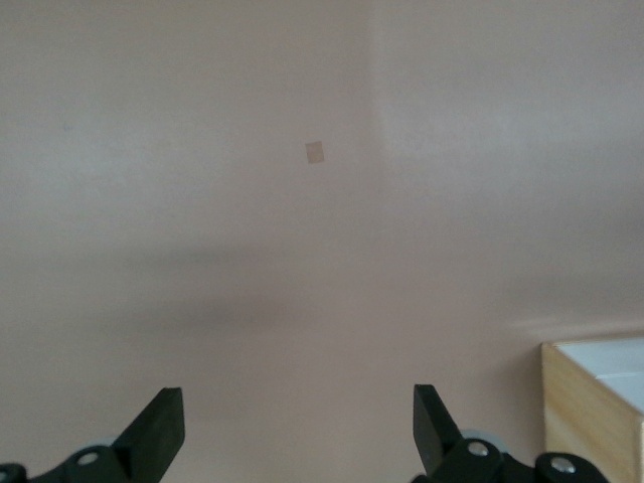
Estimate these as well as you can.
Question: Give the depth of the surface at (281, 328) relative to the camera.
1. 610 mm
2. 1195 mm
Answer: 1

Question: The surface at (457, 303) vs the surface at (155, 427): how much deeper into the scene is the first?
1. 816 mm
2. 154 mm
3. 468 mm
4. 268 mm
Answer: 3

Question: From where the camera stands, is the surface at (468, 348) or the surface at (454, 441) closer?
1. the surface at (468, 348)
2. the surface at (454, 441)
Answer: 2

